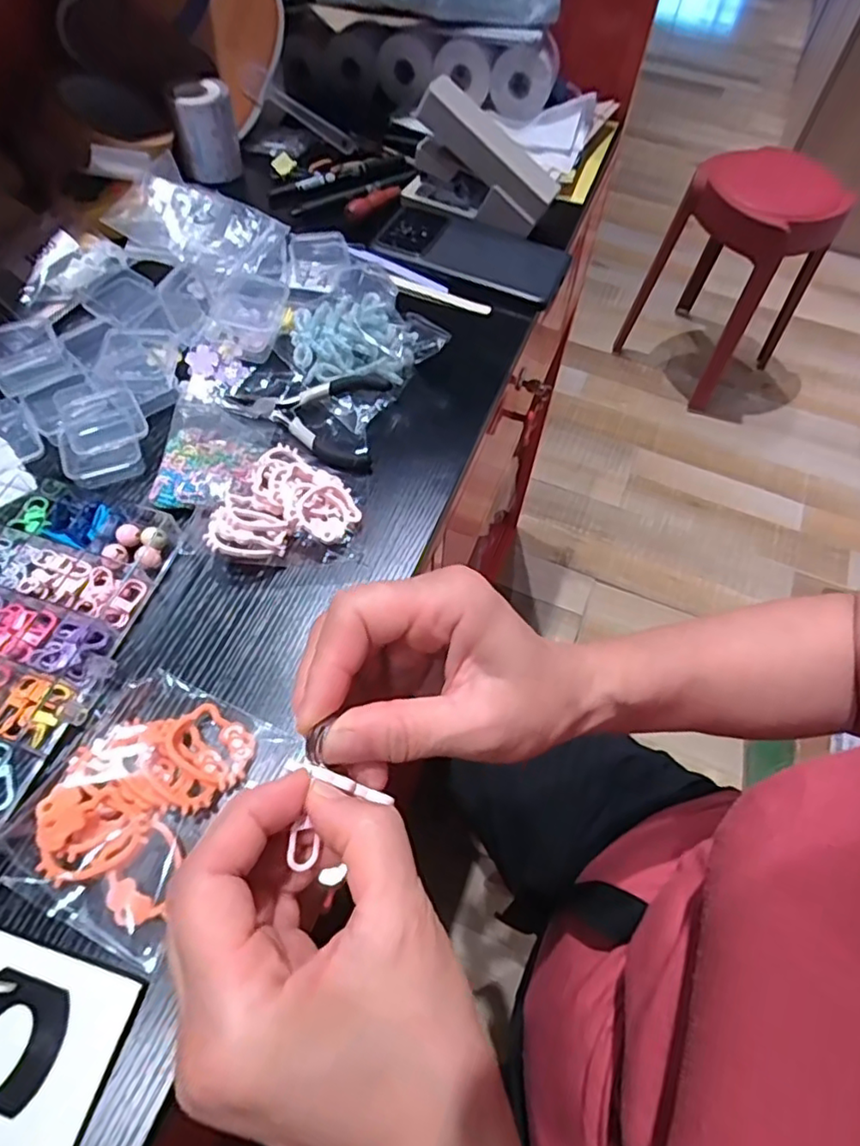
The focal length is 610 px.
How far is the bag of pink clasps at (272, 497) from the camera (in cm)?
36.9
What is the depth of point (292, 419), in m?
0.40
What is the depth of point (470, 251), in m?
0.51
